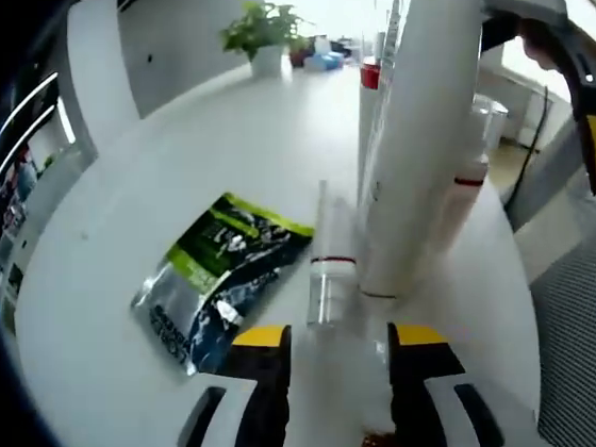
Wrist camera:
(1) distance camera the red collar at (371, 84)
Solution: Roughly 8.1 centimeters.
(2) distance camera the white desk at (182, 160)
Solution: Roughly 33.2 centimeters.
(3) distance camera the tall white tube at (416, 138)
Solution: Roughly 4.2 centimeters.
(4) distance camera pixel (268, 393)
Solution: Roughly 5.6 centimeters.
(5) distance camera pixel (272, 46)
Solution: Roughly 66.3 centimeters.
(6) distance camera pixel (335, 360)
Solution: Roughly 11.6 centimeters.
